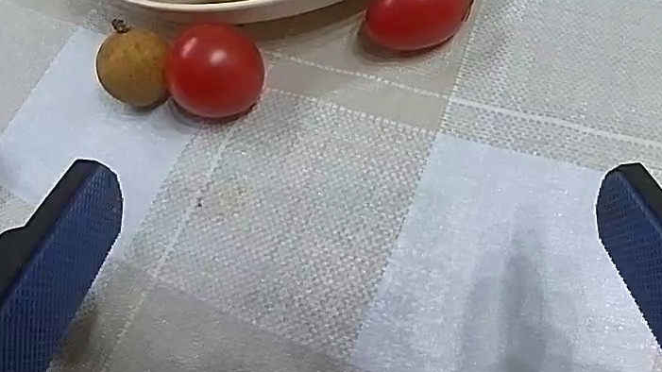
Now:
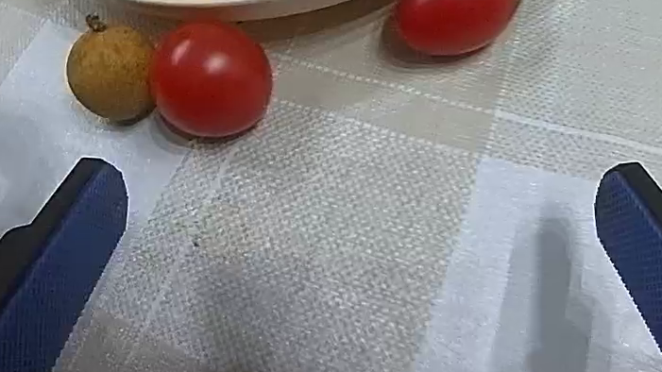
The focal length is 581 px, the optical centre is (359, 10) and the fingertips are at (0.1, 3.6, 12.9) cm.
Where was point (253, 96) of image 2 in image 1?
[248, 85]
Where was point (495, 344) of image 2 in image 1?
[445, 290]
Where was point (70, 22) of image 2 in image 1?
[98, 27]
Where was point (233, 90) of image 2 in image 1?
[232, 80]
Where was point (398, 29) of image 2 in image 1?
[368, 29]
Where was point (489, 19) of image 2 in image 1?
[445, 19]
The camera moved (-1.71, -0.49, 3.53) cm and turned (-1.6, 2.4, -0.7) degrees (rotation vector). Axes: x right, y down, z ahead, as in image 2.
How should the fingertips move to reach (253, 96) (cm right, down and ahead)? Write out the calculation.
Same point in image 1: (248, 85)
Lens distortion: small
With the camera's turn undone = (248, 85) rotated by (1.6, -2.4, 0.7) degrees = (222, 68)
Parallax in x = 222 - 253 = -31 px
Pixels from centre = 222 - 359 = -137 px
Depth = (focal length * move right - pixels from centre * move ahead) / parallax = (581 * (-1.71) - (-137) * 3.53) / (-31) = (-993.51 - (-483.61)) / (-31) = -509.9 / (-31) = 16.4 cm
Right of the camera = (x - centre x) * depth / focal length = (253 - 359) * 16.4 / 581 = -3.0 cm
Down from the camera = (y - centre y) * depth / focal length = (96 - 10) * 16.4 / 581 = 2.4 cm
Offset = (right, down, depth) - fingertips = (-3.0, 2.4, 16.4) - (0.1, 3.6, 12.9) = (-3.1, -1.2, 3.5) cm
Between the fingers? no
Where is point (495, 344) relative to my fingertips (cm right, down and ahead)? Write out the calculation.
Same point in image 1: (445, 290)
Lens distortion: too large to triangulate
Depth ~ 12.4 cm
Right of the camera ~ 3.4 cm
Down from the camera ~ 8.3 cm
Offset = (right, down, depth) - fingertips = (3.4, 8.3, 12.4) - (0.1, 3.6, 12.9) = (3.3, 4.7, -0.5) cm
Between the fingers? no
